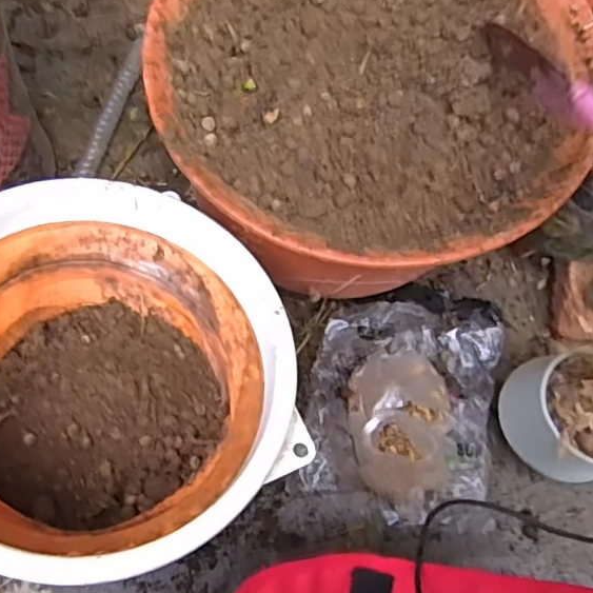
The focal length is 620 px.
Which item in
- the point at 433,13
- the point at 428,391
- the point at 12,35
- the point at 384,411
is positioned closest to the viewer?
the point at 384,411

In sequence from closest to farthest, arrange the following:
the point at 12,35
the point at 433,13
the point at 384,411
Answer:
1. the point at 384,411
2. the point at 433,13
3. the point at 12,35

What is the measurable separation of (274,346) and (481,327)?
1.109ft

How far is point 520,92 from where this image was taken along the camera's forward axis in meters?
0.572

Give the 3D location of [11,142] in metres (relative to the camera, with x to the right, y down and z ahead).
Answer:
(-0.296, -0.159, 0.607)

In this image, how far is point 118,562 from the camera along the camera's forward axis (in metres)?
0.389

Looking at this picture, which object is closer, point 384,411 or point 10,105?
point 384,411

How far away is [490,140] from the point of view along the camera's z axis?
21.50 inches

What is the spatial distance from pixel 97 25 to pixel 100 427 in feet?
2.011

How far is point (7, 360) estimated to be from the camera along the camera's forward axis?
0.572 m

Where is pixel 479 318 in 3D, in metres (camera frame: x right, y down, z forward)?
(0.202, 0.026, 0.749)

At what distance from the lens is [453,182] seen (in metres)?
0.535

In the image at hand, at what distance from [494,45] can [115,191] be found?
35.2cm

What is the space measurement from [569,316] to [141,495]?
51.6 centimetres

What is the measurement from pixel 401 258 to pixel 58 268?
0.322 meters

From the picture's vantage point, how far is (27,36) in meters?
0.837

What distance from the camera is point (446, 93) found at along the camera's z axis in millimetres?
540

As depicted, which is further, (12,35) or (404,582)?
(12,35)

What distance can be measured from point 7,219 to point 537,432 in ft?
1.743

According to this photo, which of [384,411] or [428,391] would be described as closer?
[384,411]

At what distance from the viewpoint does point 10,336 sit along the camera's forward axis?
574mm

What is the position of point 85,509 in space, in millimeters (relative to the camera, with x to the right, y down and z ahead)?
(-196, 196, 544)

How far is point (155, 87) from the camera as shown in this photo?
0.500 meters
